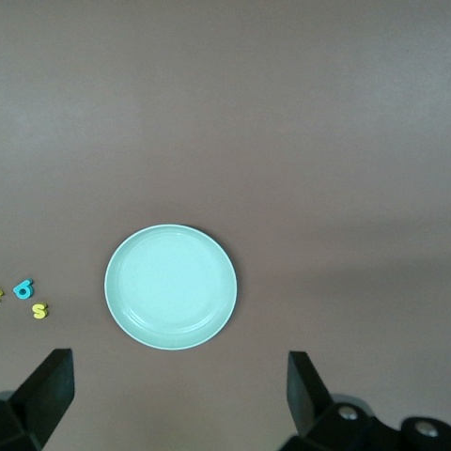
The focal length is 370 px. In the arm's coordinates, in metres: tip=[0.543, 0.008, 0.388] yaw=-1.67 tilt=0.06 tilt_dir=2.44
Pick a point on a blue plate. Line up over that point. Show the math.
Blue plate: pixel (171, 281)
Spot straight below the gripper: (207, 223)
Error right in the picture ≈ -0.056 m
Error up in the picture ≈ -0.090 m
Picture right, in the arm's axes = (cos(yaw), sin(yaw)) = (cos(-1.67), sin(-1.67)) = (-0.099, -0.995)
Picture up, in the arm's axes = (-sin(yaw), cos(yaw)) = (0.995, -0.099)
Move = error right × picture right + error up × picture up = -0.056 × (-0.099, -0.995) + (-0.090) × (0.995, -0.099) = (-0.084, 0.065) m
Goal = tip + move = (0.543, 0.008) + (-0.084, 0.065) = (0.459, 0.073) m
Distance to move = √((-0.084)² + 0.065²) = 0.106 m
Lined up already (within 0.02 m)? 0.106 ≥ 0.02, so no
